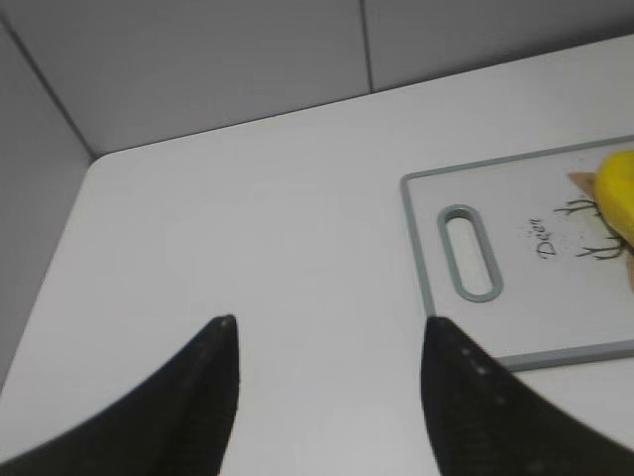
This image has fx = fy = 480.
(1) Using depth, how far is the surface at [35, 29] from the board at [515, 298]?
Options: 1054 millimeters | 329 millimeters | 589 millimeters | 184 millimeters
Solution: 589 millimeters
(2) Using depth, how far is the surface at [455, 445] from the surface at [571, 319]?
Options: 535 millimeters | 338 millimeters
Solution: 338 millimeters
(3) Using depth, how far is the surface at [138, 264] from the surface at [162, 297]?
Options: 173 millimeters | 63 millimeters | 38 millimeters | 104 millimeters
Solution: 63 millimeters
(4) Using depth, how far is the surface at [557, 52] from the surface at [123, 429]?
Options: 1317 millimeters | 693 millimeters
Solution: 693 millimeters
